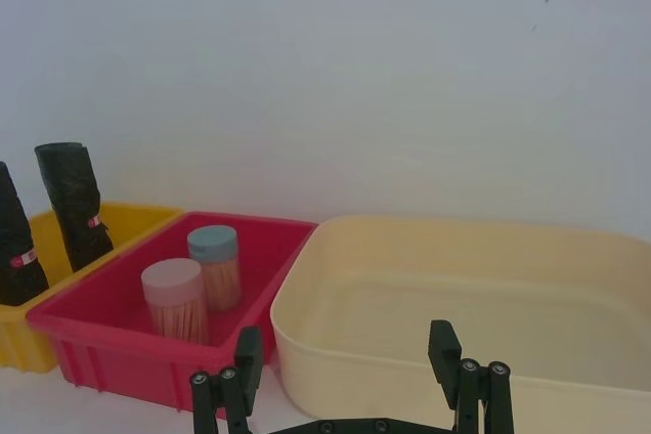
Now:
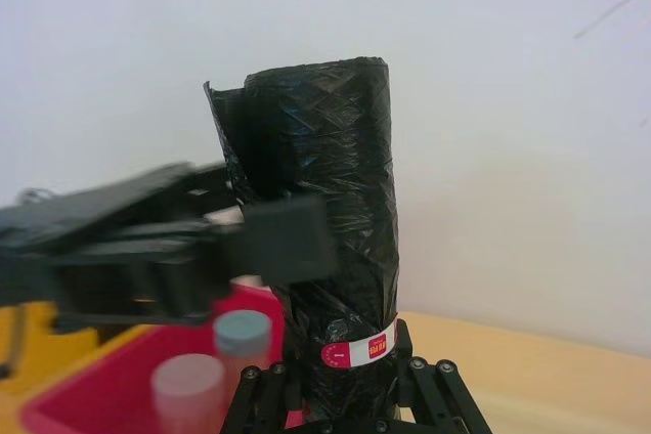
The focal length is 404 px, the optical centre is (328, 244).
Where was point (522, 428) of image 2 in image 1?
[441, 294]
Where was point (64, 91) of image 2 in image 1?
out of view
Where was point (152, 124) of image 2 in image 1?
[69, 54]
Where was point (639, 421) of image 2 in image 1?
[530, 277]
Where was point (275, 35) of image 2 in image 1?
out of view
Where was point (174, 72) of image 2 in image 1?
out of view
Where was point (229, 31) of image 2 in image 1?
out of view
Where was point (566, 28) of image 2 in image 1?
out of view
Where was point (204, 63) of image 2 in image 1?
out of view
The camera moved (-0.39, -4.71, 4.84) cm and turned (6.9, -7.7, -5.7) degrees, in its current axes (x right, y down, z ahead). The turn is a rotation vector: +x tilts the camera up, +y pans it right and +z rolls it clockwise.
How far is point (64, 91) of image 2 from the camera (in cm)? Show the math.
In image 1: out of view, so can't triangulate
Estimated depth ~ 54.5 cm
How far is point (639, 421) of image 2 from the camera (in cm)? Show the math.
In image 1: (530, 277)
Lens distortion: small
Corrected for the turn = (530, 277) rotated by (-6.9, 7.7, 5.7) degrees = (601, 357)
Parallax in y = 357 - 421 = -64 px
Pixels from centre = 357 - 244 = 113 px
Depth = (focal length * move down - pixels from centre * move ahead) / parallax = (404 * (-4.71) - 113 * 4.84) / (-64) = (-1902.84 - 546.92) / (-64) = -2449.76 / (-64) = 38.3 cm
